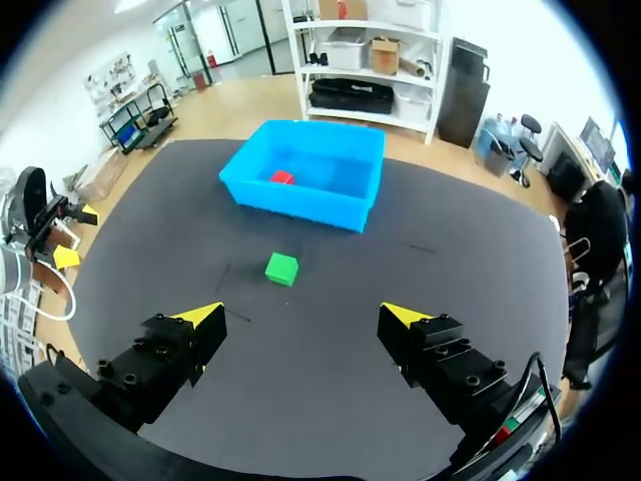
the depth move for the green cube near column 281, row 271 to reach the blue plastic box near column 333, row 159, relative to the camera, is farther
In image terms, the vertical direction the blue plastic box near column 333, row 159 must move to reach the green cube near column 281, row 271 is down.
